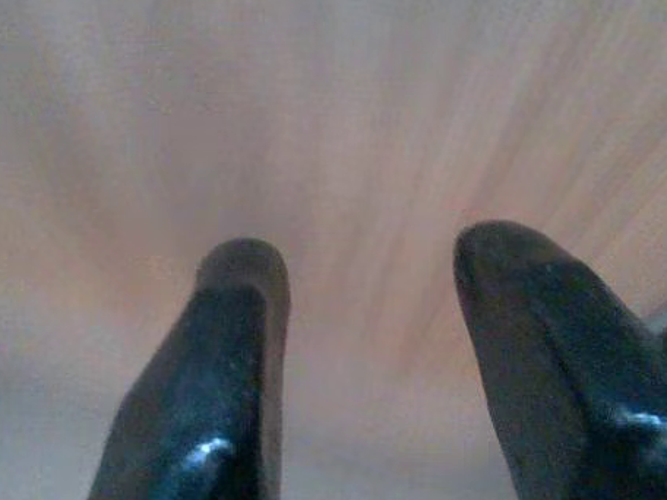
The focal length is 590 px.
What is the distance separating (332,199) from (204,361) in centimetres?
22.9

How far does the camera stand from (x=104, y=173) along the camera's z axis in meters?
0.294

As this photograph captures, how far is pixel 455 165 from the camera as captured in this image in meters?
0.258

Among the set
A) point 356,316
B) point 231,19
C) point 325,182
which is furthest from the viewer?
point 356,316

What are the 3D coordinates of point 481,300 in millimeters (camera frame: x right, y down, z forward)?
(22, 7, 88)

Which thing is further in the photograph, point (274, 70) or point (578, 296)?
point (274, 70)

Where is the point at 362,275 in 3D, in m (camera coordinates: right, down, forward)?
(0.015, 0.014, 0.331)

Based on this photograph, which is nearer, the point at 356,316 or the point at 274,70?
the point at 274,70

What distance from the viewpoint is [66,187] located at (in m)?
0.310

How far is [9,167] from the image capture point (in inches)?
11.94

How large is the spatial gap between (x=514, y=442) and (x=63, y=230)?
12.88 inches

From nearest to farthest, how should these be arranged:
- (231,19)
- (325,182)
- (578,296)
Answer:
1. (578,296)
2. (231,19)
3. (325,182)

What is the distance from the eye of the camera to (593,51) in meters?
0.208

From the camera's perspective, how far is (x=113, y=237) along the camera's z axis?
342 mm

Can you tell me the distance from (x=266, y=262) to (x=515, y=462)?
0.143ft

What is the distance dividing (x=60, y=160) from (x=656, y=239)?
28.9 centimetres

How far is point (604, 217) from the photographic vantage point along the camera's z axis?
0.270 meters

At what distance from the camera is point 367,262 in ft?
1.053

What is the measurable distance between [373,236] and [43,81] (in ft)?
0.552

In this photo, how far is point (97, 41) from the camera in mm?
230

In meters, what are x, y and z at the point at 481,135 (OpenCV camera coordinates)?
(0.060, -0.047, 0.243)

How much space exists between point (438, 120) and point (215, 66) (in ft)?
0.298

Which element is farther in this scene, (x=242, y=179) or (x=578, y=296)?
(x=242, y=179)
